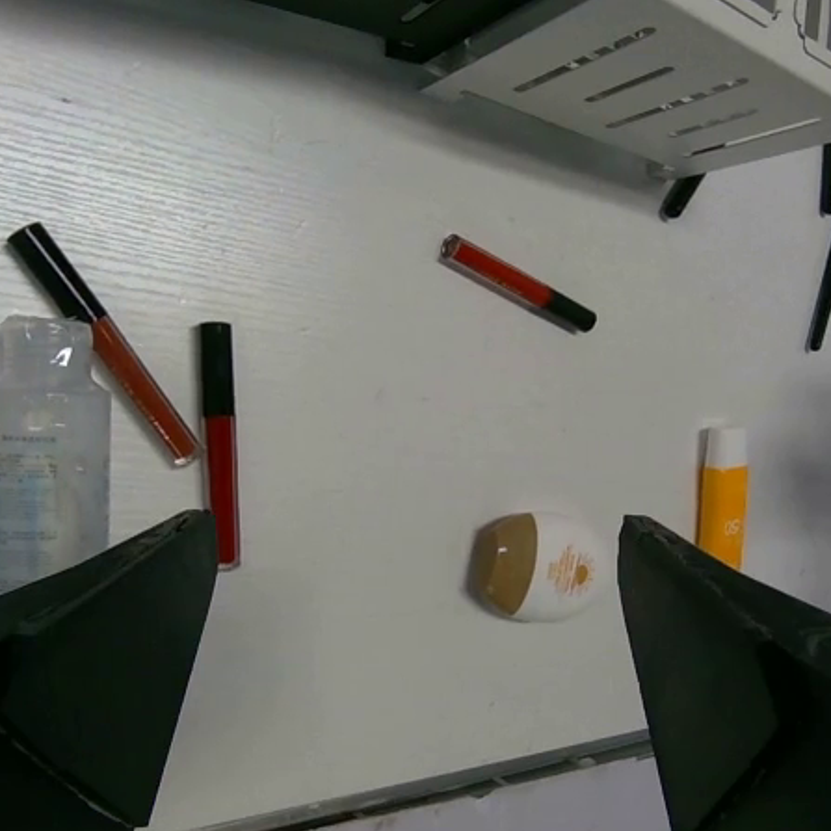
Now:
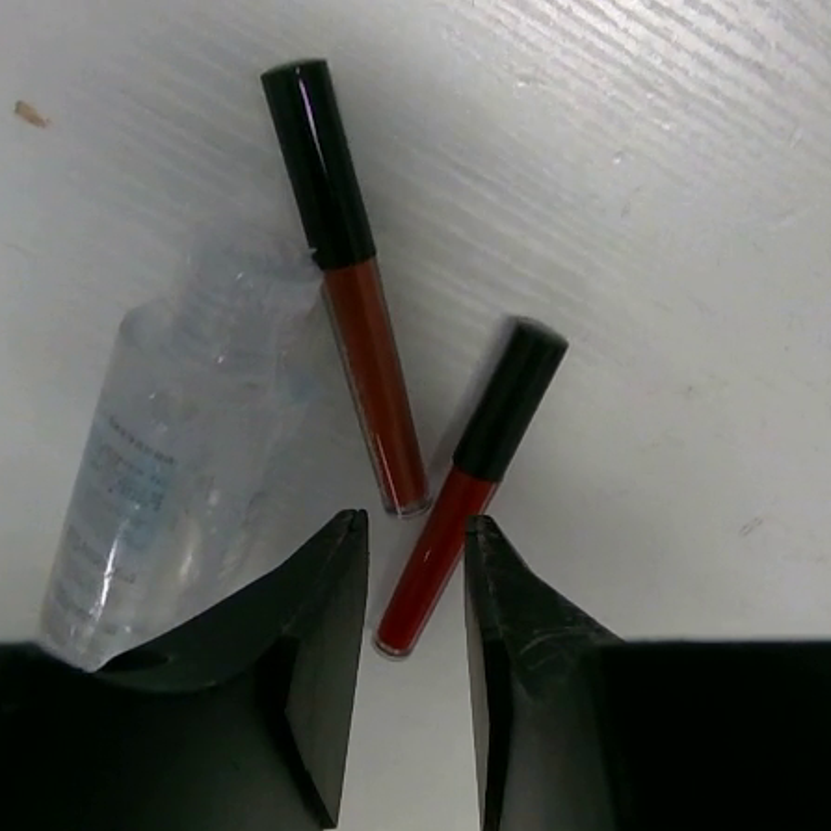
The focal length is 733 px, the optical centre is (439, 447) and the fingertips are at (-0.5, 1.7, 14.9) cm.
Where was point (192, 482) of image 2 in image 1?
[70, 453]
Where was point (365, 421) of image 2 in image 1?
[144, 410]
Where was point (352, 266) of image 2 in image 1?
[95, 322]
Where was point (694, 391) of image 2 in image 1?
[306, 329]
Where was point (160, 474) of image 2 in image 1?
[50, 452]
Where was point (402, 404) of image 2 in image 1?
[160, 392]
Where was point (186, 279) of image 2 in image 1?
[10, 344]
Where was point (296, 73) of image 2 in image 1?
[26, 230]
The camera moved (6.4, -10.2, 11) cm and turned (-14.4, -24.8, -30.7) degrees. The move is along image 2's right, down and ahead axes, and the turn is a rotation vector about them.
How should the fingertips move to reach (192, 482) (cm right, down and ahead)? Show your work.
Same point in image 1: (70, 453)
Lens distortion: small
Without the rotation = (70, 453) rotated by (14.4, 24.8, 30.7) degrees = (486, 179)
Disparity in y = 179 - 482 = -303 px
Pixels from centre = 179 - 447 = -268 px
Depth = (focal length · move down - pixels from centre · move ahead) / disparity = (733 · (-10.2) - (-268) · 11) / (-303) = (-7476.6 - (-2948)) / (-303) = -4528.6 / (-303) = 14.9 cm
Right of the camera = (x - centre x) · depth / focal length = (192 - 439) · 14.9 / 733 = -5.0 cm
Down from the camera = (y - centre y) · depth / focal length = (482 - 447) · 14.9 / 733 = 0.7 cm
Offset = (right, down, depth) - fingertips = (-5.0, 0.7, 14.9) - (-0.5, 1.7, 14.9) = (-4.5, -1.0, 0.0) cm
Would closing now pinch that exact spot? maybe
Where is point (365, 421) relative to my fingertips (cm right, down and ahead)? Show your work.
Same point in image 1: (144, 410)
Lens distortion: small
Without the rotation = (144, 410) rotated by (14.4, 24.8, 30.7) degrees = (564, 169)
Disparity in y = 169 - 421 = -252 px
Pixels from centre = 169 - 447 = -278 px
Depth = (focal length · move down - pixels from centre · move ahead) / disparity = (733 · (-10.2) - (-278) · 11) / (-252) = (-7476.6 - (-3058)) / (-252) = -4418.6 / (-252) = 17.5 cm
Right of the camera = (x - centre x) · depth / focal length = (365 - 439) · 17.5 / 733 = -1.8 cm
Down from the camera = (y - centre y) · depth / focal length = (421 - 447) · 17.5 / 733 = -0.6 cm
Offset = (right, down, depth) - fingertips = (-1.8, -0.6, 17.5) - (-0.5, 1.7, 14.9) = (-1.3, -2.3, 2.6) cm
Would closing now pinch that exact spot? no
